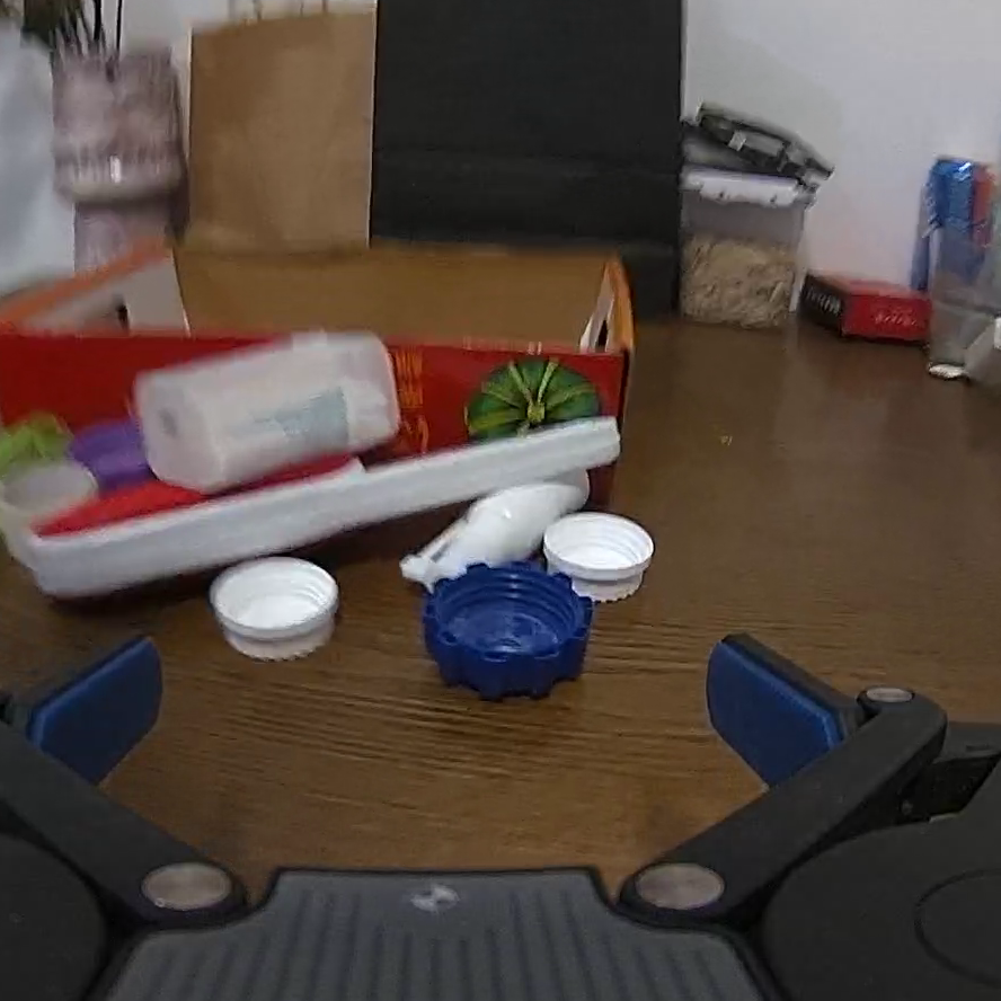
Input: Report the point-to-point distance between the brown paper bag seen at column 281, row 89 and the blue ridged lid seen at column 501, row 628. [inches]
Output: 24.1 inches
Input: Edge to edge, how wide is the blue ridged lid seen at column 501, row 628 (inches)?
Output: 2.0 inches
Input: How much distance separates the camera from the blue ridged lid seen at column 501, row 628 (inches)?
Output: 10.2 inches
